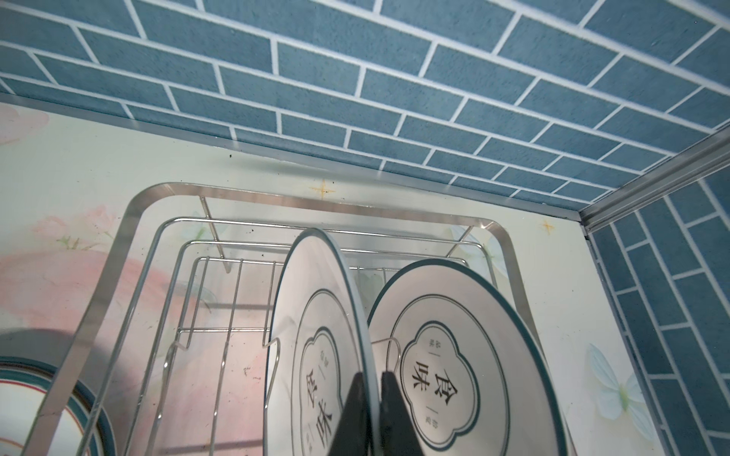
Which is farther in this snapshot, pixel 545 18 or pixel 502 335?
pixel 545 18

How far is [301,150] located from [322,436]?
33.7 centimetres

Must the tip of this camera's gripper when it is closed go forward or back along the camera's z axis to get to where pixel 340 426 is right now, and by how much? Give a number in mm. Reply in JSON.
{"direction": "back", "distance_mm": 26}

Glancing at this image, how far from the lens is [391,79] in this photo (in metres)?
0.289

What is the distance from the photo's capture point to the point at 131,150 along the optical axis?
30.3cm

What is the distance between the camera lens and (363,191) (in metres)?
0.369

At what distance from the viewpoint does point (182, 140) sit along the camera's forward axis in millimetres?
326

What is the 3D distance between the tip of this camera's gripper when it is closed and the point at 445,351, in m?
0.101

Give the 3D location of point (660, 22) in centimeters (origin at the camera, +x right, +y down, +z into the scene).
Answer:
(26.9, -19.0, 24.0)

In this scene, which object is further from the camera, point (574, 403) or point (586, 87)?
point (574, 403)

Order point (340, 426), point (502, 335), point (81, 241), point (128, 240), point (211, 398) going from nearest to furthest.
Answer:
point (340, 426) → point (502, 335) → point (128, 240) → point (211, 398) → point (81, 241)

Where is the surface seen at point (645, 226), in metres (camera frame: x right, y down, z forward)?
(0.461, -0.021, 0.431)

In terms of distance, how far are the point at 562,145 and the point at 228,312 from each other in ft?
1.552

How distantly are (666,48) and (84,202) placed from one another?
61.4cm

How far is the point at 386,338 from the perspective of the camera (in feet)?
0.718

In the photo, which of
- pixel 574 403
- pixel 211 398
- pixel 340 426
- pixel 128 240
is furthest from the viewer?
pixel 574 403

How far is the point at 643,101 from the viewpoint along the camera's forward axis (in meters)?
0.306

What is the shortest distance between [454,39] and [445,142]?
12.7 centimetres

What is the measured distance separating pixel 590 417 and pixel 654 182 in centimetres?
35.8

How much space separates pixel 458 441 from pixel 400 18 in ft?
1.057

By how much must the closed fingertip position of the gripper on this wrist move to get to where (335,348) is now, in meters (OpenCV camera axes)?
(-0.018, 0.004, 0.042)

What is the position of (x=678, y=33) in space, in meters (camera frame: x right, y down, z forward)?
(0.294, -0.186, 0.247)

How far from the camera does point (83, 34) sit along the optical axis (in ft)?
0.840

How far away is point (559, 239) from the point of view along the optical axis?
0.431 metres

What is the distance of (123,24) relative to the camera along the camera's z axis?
248mm

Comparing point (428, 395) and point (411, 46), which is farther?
point (411, 46)

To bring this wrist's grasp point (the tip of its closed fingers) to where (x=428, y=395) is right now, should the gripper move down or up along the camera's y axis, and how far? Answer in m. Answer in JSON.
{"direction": "down", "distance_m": 0.054}
